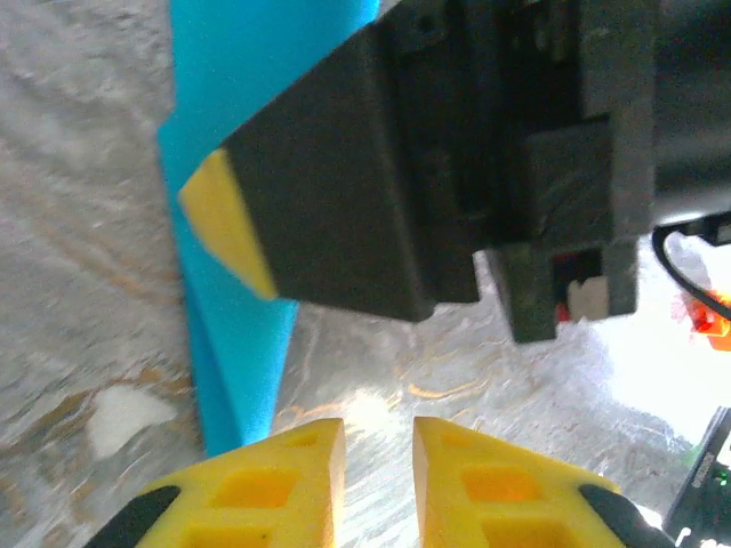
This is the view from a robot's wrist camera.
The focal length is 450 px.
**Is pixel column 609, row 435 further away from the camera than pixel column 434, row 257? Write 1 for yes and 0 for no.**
1

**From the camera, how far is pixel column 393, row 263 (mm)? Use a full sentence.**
The range from the camera to pixel column 393, row 263 is 95 mm.

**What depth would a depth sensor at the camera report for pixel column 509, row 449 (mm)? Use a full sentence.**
Pixel column 509, row 449 appears at a camera distance of 74 mm.

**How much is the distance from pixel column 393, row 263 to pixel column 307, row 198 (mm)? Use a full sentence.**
The real-world distance between pixel column 393, row 263 and pixel column 307, row 198 is approximately 22 mm.

